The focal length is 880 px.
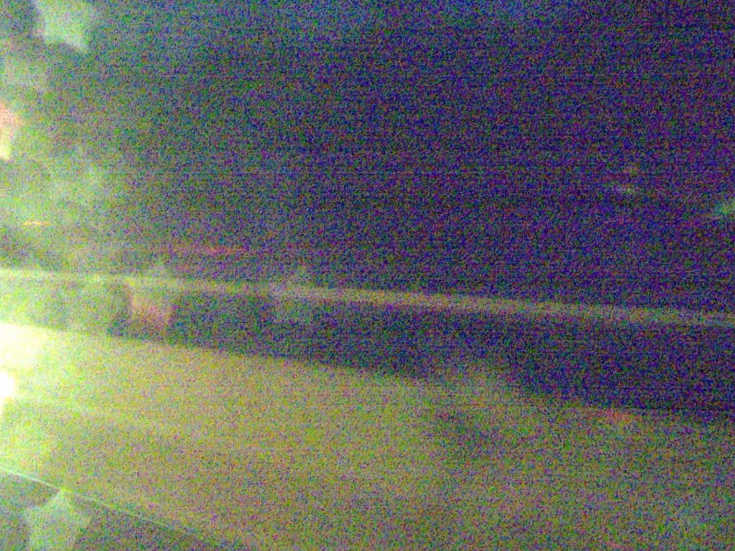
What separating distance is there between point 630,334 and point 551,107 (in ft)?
92.8

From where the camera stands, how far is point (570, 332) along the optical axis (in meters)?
5.08

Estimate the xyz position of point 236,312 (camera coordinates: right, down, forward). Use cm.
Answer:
(-102, 28, 682)

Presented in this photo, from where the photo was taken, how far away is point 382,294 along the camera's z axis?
5930mm

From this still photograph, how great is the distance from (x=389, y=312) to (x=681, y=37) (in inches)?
1116

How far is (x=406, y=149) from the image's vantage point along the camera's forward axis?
4125 cm

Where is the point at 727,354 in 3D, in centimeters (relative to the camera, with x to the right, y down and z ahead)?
(181, 38, 454)

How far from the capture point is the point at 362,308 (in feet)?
19.8

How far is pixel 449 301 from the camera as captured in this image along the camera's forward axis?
560 cm

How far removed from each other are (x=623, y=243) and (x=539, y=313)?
2261 centimetres

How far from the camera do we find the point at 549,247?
2786 centimetres

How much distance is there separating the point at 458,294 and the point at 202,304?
2396 millimetres

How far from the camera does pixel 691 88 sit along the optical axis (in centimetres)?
3193

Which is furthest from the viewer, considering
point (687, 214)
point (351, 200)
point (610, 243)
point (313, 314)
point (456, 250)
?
point (351, 200)

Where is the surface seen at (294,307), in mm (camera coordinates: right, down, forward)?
(-532, 220, 6390)

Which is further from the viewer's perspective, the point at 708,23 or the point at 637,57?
the point at 637,57

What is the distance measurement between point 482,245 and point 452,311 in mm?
24217

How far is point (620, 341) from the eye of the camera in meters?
4.88

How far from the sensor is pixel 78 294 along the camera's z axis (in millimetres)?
8157

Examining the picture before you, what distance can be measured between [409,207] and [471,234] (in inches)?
489

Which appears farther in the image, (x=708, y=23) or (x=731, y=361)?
(x=708, y=23)

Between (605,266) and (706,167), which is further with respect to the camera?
(706,167)

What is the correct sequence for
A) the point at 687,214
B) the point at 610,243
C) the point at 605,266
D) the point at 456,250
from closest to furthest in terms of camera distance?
the point at 605,266, the point at 610,243, the point at 456,250, the point at 687,214
